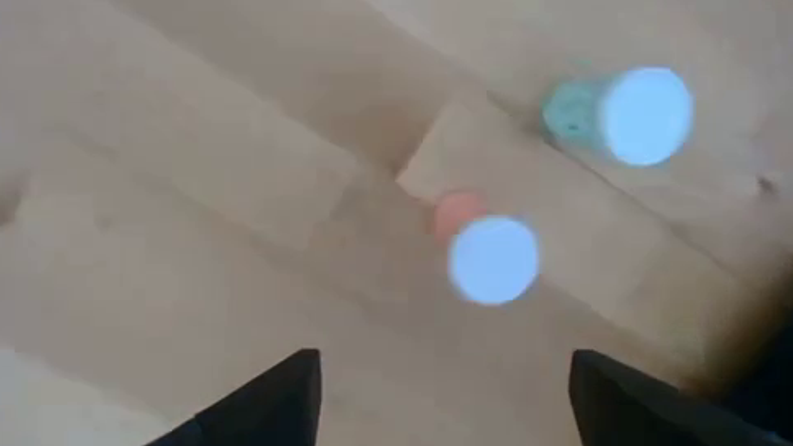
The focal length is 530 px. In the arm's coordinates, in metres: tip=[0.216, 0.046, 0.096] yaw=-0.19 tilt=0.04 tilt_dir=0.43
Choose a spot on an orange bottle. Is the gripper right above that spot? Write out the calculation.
Orange bottle: at (487, 251)
Where the gripper would land: (426, 229)
Gap right in the picture ≈ 0.013 m
Gap up in the picture ≈ 0.010 m (as if seen from straight overhead; perspective puts the point's pixel below the landing spot)
Picture right, in the arm's axes = (cos(yaw), sin(yaw)) = (cos(-0.19), sin(-0.19)) = (0.982, -0.189)
Picture up, in the arm's axes = (-sin(yaw), cos(yaw)) = (0.189, 0.982)
Move = gap right * picture right + gap up * picture up = 0.013 * (0.982, -0.189) + 0.010 * (0.189, 0.982) = (0.015, 0.007) m
New position = tip + move = (0.216, 0.046) + (0.015, 0.007) = (0.231, 0.053) m
Distance to move = sqrt(0.015^2 + 0.007^2) = 0.017 m
Lined up (within 0.02 m)? 0.017 < 0.02, so yes
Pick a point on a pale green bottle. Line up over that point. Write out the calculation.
Pale green bottle: at (626, 113)
Where the gripper would land: (426, 229)
Gap right in the picture ≈ 0.048 m
Gap up in the picture ≈ 0.048 m
Picture right, in the arm's axes = (cos(yaw), sin(yaw)) = (cos(-0.19), sin(-0.19)) = (0.982, -0.189)
Picture up, in the arm's axes = (-sin(yaw), cos(yaw)) = (0.189, 0.982)
Move = gap right * picture right + gap up * picture up = 0.048 * (0.982, -0.189) + 0.048 * (0.189, 0.982) = (0.056, 0.038) m
New position = tip + move = (0.216, 0.046) + (0.056, 0.038) = (0.272, 0.084) m
Distance to move = sqrt(0.056^2 + 0.038^2) = 0.068 m
Lined up to begin with (within 0.02 m)? 0.068 >= 0.02, so no
